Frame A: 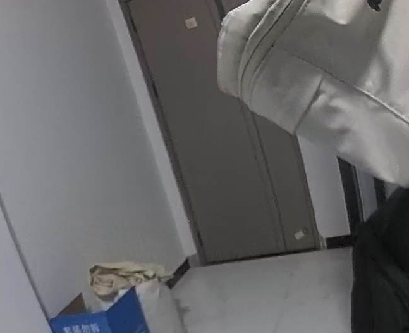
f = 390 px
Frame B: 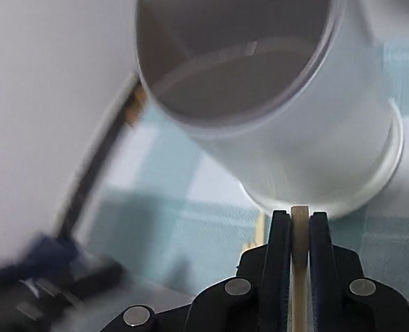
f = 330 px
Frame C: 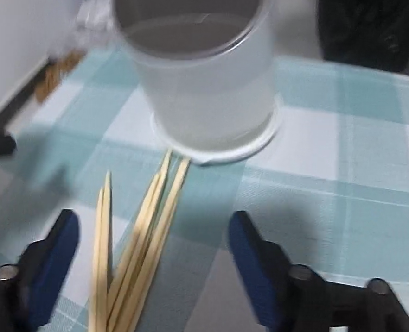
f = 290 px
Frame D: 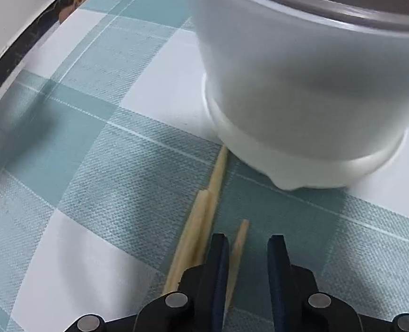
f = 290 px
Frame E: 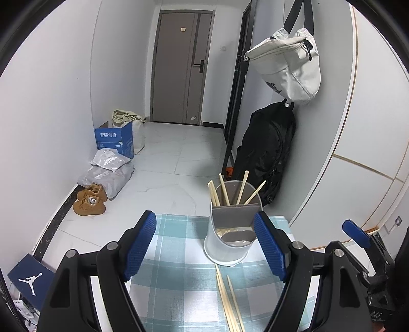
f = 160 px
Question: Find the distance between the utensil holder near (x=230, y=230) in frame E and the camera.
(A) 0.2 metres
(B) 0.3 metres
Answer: B

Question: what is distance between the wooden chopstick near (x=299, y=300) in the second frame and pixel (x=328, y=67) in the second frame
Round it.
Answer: 0.1 metres

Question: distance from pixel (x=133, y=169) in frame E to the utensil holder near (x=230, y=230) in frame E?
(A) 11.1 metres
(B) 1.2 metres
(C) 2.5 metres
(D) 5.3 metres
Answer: B

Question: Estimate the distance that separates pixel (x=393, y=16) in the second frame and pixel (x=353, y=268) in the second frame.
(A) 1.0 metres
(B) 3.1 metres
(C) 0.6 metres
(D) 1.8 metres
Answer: A

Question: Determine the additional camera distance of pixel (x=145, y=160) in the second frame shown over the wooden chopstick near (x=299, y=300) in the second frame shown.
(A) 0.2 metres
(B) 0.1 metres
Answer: A

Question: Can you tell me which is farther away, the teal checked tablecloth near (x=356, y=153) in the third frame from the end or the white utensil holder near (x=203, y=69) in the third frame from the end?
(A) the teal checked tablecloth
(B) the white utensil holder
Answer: A

